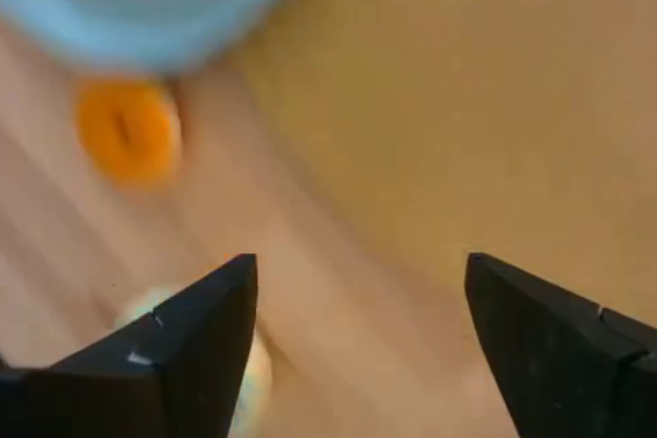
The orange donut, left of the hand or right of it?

left

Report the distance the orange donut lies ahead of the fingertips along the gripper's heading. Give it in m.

0.087 m

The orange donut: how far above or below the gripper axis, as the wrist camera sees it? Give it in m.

up 0.018 m

